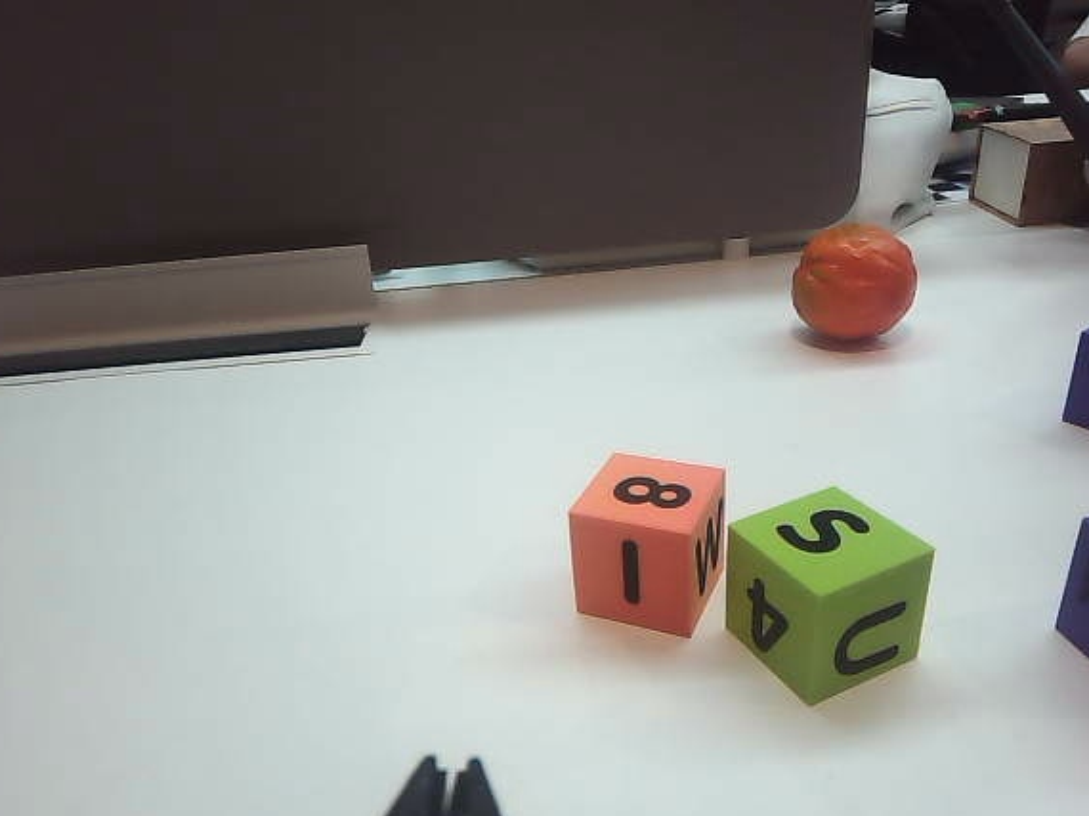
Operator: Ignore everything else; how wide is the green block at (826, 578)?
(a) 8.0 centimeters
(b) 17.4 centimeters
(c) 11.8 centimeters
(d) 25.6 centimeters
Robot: (a) 8.0 centimeters
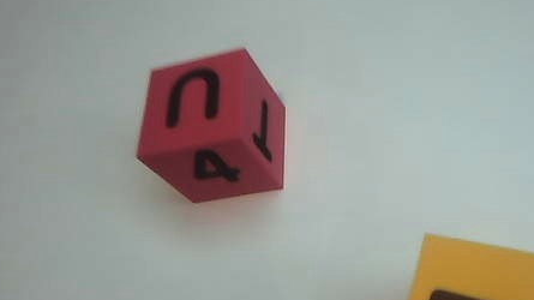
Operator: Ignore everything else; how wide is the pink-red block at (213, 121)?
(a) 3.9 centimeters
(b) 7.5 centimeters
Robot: (b) 7.5 centimeters
